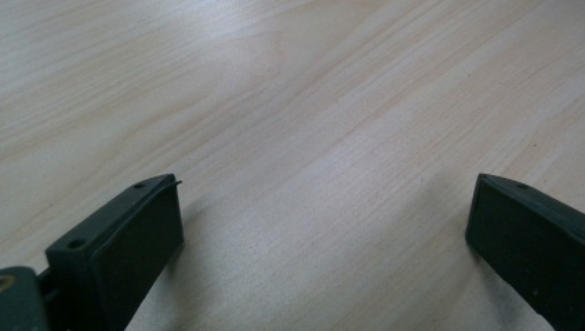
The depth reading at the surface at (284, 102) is 123 mm.
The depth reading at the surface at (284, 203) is 103 mm.
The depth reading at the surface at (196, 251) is 96 mm.
